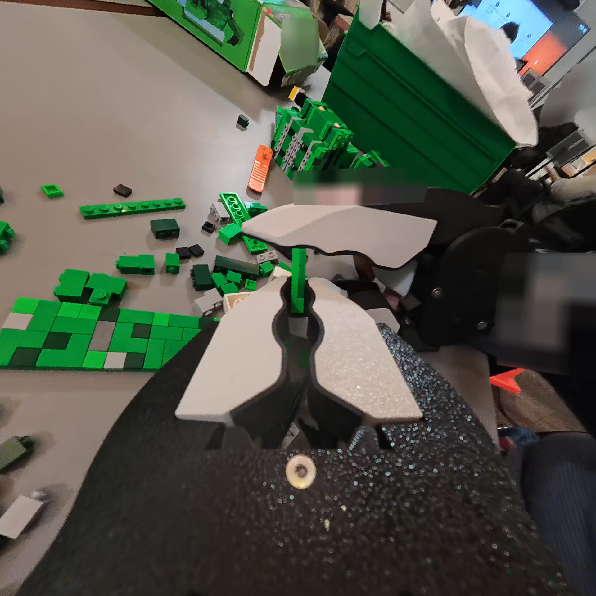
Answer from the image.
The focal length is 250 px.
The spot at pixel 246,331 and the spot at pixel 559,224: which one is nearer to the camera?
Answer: spot at pixel 246,331
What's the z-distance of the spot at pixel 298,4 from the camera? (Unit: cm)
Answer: 42.4
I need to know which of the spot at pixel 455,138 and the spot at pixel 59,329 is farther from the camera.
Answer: spot at pixel 455,138
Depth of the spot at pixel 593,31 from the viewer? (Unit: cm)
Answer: 356.5
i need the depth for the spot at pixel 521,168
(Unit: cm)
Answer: 337.6
